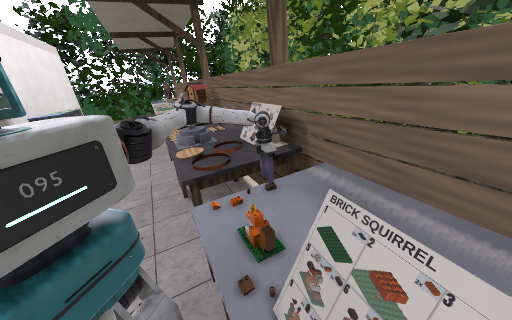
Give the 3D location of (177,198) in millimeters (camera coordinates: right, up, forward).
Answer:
(-926, -454, 2443)

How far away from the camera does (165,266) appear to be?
1.537m

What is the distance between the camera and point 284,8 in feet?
4.546

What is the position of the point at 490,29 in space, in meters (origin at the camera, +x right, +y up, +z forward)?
(0.626, 0.349, 0.553)

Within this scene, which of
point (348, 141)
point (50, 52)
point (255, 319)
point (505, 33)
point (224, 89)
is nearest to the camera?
point (255, 319)

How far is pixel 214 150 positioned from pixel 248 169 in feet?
1.084

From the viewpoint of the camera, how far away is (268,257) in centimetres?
60.0

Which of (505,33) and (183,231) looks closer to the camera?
(505,33)

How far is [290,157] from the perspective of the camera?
1354 mm

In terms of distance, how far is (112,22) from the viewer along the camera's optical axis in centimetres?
373.2

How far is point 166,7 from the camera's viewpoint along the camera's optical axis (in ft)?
10.861

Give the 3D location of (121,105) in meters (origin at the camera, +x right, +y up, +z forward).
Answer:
(-6.228, 2.524, 9.589)

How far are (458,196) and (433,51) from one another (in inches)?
19.39

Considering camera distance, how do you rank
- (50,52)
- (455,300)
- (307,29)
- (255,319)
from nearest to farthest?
1. (455,300)
2. (255,319)
3. (307,29)
4. (50,52)

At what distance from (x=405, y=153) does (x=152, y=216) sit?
7.301 ft

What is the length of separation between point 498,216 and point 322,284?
2.212 feet

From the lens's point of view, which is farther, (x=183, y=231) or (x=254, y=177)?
(x=254, y=177)

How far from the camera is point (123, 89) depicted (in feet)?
34.752

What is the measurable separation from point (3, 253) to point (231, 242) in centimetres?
49.9

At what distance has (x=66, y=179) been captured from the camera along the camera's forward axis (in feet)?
1.048

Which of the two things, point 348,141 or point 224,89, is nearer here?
point 348,141

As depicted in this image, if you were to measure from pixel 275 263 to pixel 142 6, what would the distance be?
11.636 feet

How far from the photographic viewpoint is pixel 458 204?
2.346 feet
